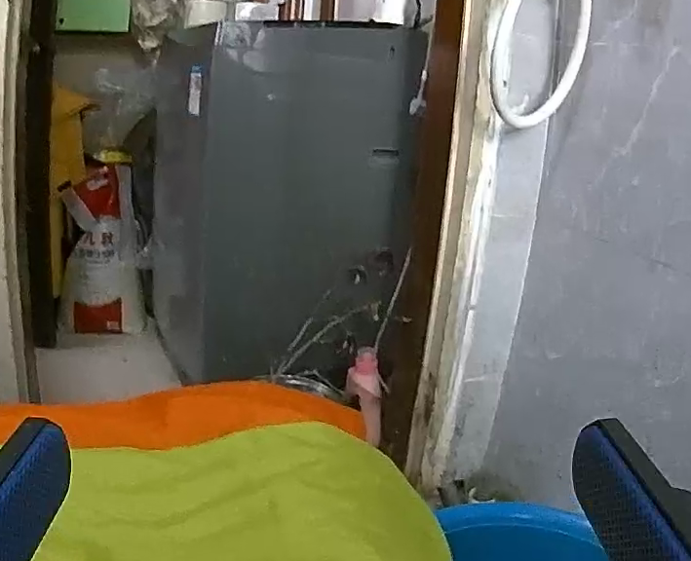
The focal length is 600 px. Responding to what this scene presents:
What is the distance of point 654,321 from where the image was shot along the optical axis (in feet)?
2.469

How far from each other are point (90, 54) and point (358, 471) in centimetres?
168.9

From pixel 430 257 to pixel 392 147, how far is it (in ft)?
1.145

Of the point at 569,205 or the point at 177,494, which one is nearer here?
the point at 177,494

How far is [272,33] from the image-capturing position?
1075mm

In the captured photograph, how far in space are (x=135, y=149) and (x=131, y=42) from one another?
36.2cm

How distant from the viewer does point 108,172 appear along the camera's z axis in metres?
1.556

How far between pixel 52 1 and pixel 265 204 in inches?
32.57

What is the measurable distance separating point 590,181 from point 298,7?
4.487 feet

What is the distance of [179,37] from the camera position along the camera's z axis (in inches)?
49.04

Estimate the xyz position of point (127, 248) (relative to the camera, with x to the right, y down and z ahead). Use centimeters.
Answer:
(-61.5, -8.6, 161.1)

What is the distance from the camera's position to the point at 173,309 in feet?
4.621

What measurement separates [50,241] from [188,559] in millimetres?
1429

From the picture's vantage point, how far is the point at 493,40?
2.607 ft

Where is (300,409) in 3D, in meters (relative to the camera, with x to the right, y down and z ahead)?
(-0.030, 0.090, 0.408)

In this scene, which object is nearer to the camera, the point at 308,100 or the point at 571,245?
the point at 571,245

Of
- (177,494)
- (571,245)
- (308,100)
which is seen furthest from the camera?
(308,100)

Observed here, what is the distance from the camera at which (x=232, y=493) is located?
31.9cm

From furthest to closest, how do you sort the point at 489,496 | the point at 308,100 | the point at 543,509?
the point at 308,100 → the point at 489,496 → the point at 543,509

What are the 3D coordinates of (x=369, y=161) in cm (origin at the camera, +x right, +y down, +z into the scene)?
(5.3, -25.3, 125.3)

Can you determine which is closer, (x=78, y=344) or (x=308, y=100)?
(x=308, y=100)

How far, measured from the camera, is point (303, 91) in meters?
1.143

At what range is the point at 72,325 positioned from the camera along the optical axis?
1594mm
